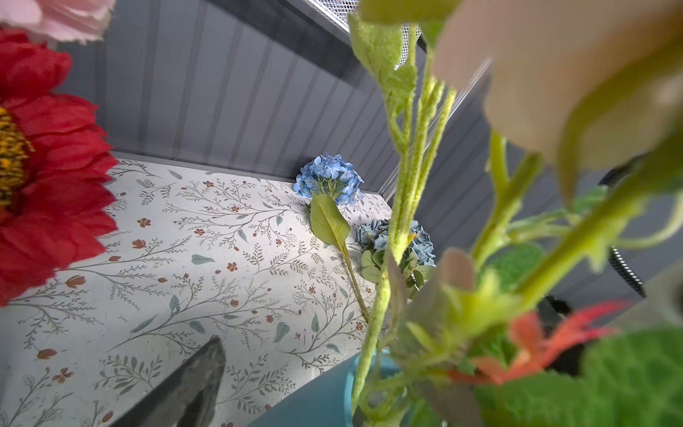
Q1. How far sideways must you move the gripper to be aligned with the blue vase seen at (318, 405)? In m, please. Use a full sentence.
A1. Relative to the jaws, the side-to-side position of the blue vase seen at (318, 405) is 0.012 m left.

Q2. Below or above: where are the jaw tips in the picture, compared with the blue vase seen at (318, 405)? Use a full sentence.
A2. In the picture, the jaw tips are above the blue vase seen at (318, 405).

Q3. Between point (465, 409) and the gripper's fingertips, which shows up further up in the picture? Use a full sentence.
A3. The gripper's fingertips are further up in the picture.

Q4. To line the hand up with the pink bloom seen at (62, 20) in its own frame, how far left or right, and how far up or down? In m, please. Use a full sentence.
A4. The in-plane displacement from the gripper axis to the pink bloom seen at (62, 20) amounts to 0.099 m left and 0.107 m up.

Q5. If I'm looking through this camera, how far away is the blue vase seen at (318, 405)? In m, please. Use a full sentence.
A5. The range from the camera to the blue vase seen at (318, 405) is 0.138 m.

